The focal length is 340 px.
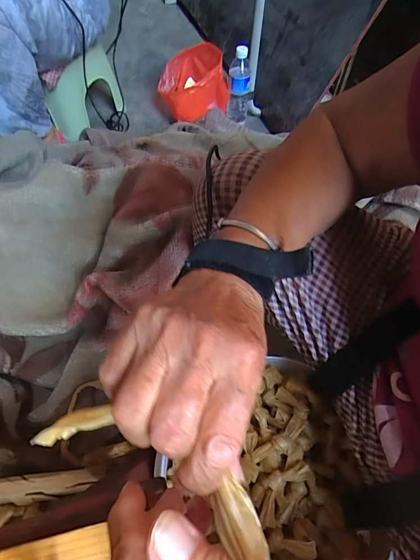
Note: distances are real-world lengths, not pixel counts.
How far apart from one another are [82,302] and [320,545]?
43.1 centimetres

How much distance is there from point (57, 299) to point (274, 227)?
1.385ft

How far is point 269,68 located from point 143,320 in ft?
3.863

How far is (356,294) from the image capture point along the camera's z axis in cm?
36.3

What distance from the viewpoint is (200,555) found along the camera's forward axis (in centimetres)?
11.9

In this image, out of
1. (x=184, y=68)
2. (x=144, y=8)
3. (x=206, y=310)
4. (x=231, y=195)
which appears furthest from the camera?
(x=144, y=8)

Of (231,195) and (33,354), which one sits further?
(33,354)

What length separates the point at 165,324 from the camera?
0.168 metres

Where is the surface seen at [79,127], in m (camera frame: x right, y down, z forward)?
(-0.383, -0.448, 1.011)

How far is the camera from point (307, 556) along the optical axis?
339 mm

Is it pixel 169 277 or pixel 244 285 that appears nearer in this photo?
pixel 244 285

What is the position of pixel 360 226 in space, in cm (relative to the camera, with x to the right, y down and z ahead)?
(15.8, -5.7, 36.2)

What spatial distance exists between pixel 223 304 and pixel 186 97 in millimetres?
976

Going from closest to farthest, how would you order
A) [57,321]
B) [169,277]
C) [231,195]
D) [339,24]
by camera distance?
1. [231,195]
2. [169,277]
3. [57,321]
4. [339,24]

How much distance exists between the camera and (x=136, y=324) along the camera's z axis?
6.85 inches

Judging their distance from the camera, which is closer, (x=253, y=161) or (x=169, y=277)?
(x=253, y=161)

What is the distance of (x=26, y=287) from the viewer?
528mm

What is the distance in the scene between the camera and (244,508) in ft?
0.541

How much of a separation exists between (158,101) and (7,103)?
1.804ft

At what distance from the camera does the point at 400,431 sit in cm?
29.4

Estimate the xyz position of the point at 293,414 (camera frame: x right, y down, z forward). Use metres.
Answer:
(0.104, 0.168, 0.428)

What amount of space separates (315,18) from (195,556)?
1.245 metres

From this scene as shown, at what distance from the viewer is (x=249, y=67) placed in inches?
40.91
